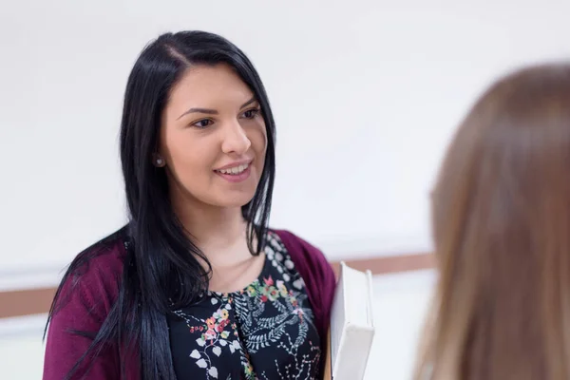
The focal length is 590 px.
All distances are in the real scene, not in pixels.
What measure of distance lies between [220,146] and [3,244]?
2.17 feet

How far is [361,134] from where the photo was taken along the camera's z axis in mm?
1638

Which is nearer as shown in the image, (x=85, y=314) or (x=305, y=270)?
(x=85, y=314)

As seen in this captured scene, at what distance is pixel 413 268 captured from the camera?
178cm

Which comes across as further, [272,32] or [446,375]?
[272,32]

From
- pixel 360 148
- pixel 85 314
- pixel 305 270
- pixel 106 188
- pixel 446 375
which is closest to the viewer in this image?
pixel 446 375

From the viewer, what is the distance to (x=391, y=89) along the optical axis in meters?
1.66

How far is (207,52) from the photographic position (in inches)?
36.2

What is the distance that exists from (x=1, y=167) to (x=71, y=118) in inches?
7.1

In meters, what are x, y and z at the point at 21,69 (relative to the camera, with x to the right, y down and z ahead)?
(-0.56, -0.26, 1.26)

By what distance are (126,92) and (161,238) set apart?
0.24 meters

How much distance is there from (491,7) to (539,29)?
7.7 inches

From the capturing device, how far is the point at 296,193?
1.58 metres

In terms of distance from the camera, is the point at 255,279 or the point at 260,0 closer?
the point at 255,279

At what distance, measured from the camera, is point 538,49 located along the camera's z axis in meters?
1.82

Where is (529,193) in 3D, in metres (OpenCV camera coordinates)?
(0.19, 0.00, 0.47)

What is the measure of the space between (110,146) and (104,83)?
0.47 ft

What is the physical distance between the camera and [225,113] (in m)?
0.92

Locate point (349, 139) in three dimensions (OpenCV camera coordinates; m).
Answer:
(0.18, -0.14, 1.62)

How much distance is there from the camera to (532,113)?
46cm

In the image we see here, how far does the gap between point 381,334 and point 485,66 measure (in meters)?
0.86

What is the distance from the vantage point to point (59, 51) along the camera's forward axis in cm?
129

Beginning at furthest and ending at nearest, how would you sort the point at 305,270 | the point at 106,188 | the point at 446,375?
the point at 106,188, the point at 305,270, the point at 446,375
